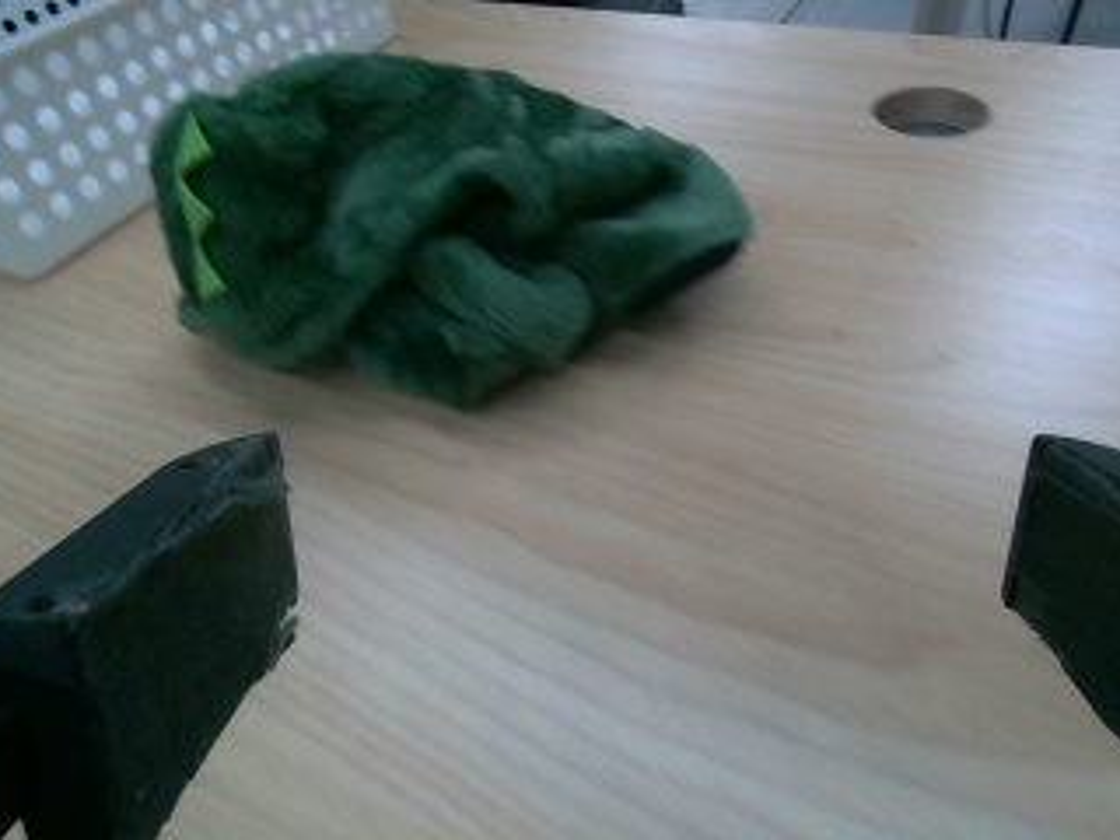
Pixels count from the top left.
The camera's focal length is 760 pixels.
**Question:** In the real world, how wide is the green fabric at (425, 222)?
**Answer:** I'd put it at 10.3 cm.

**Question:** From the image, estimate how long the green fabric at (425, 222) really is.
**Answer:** Maybe 16.5 cm.

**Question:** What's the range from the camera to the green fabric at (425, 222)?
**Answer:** Approximately 21.9 cm.

